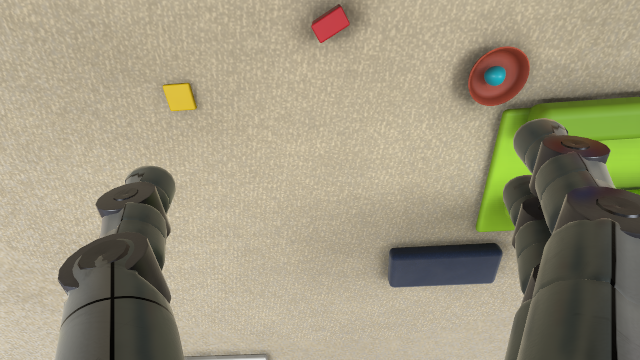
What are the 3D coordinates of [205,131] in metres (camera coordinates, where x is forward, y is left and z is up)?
(0.383, 0.137, 0.058)

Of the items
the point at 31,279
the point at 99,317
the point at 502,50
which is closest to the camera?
the point at 99,317

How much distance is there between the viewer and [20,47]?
0.334 meters

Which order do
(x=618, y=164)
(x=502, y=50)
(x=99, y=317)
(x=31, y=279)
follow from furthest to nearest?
(x=31, y=279)
(x=618, y=164)
(x=502, y=50)
(x=99, y=317)

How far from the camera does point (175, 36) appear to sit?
0.327 metres

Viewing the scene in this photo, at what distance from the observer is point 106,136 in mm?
388

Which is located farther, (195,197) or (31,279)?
(31,279)

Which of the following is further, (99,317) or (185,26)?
(185,26)

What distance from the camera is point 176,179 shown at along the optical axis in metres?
0.420

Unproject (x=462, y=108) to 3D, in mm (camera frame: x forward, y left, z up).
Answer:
(365, -162, 81)

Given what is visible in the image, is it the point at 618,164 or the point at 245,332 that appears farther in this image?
the point at 245,332

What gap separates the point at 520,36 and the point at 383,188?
0.220m

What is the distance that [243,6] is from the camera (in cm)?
31.2

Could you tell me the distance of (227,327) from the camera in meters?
0.593

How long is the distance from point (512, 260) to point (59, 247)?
0.693 m

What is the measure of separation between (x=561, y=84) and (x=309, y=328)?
0.531 meters

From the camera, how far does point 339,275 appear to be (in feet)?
1.691

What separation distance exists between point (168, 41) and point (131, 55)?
1.76 inches

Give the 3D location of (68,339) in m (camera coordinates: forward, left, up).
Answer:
(0.060, 0.047, -0.030)

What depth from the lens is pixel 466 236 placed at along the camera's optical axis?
0.468m

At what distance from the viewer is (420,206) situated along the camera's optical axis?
440mm

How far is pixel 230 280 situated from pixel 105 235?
18.24 inches

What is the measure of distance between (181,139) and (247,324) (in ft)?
1.225
